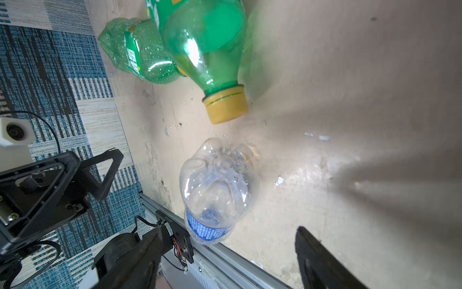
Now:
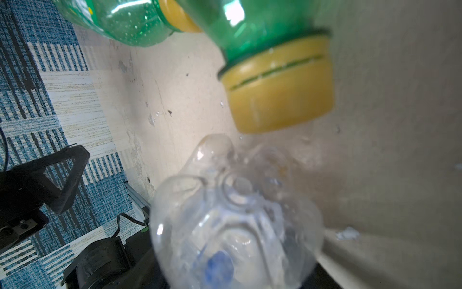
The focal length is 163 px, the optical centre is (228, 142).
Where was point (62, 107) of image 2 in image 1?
[91, 127]
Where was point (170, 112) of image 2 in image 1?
[180, 124]
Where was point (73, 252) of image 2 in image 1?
[93, 256]
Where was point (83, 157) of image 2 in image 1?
[119, 157]
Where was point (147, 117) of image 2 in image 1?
[163, 130]
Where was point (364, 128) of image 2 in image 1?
[275, 121]
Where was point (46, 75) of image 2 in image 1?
[80, 103]
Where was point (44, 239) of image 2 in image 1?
[70, 242]
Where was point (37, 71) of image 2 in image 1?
[74, 100]
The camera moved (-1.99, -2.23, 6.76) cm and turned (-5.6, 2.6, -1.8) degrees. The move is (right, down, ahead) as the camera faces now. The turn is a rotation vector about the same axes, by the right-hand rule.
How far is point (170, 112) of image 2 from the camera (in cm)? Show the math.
Same point in image 1: (180, 124)
Lens distortion: small
With the camera's turn undone = (180, 124) rotated by (5.6, -2.6, 1.8) degrees = (172, 106)
Parallax in y = 106 − 112 = -6 px, too small to triangulate
Estimated depth ≈ 17.5 cm
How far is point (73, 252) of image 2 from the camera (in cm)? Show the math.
Same point in image 1: (93, 256)
Lens distortion: small, but non-square pixels can throw off triangulation
Estimated depth ≈ 50.6 cm
